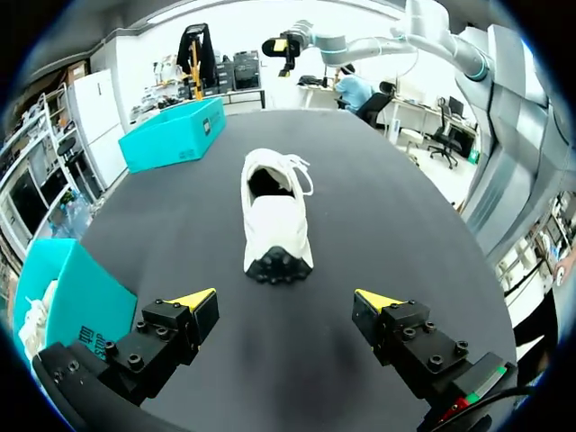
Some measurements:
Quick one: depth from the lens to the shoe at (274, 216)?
It's roughly 0.176 m from the lens.

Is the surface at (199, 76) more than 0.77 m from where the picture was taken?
Yes

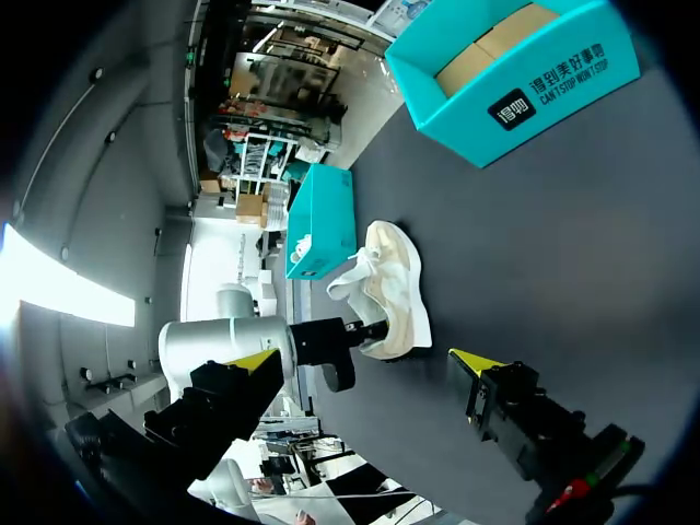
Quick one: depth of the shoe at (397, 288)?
It's roughly 0.401 m from the lens.

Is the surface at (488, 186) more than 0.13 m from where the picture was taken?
Yes

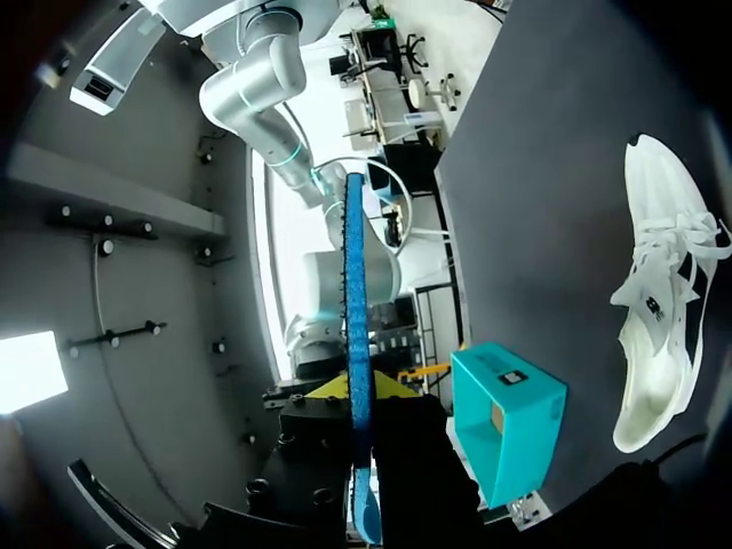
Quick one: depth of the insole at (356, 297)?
It's roughly 0.082 m from the lens.

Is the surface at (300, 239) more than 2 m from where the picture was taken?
Yes

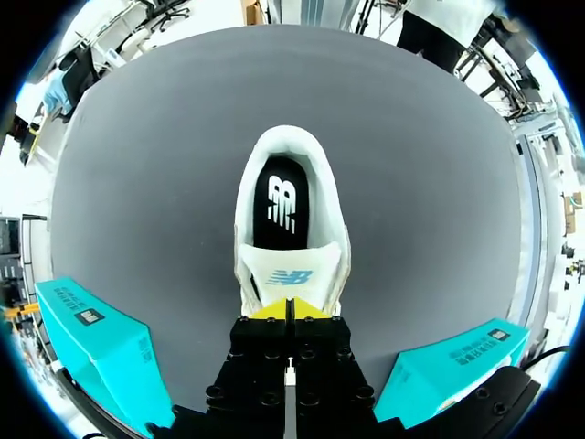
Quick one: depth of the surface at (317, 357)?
It's roughly 0.064 m from the lens.

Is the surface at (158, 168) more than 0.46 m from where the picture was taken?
No

